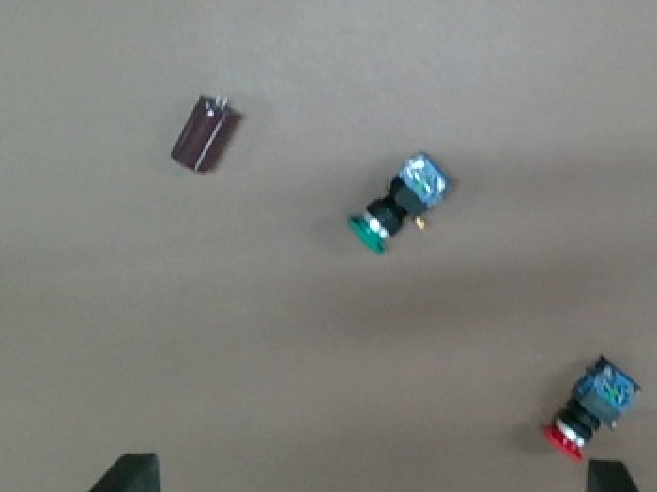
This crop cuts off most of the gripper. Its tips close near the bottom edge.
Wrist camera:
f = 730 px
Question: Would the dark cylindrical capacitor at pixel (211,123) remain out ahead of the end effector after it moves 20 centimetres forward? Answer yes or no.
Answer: yes

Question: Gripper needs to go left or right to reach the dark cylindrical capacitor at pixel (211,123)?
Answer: left

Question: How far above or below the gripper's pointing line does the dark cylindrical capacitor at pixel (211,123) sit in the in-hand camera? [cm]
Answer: up 8.0

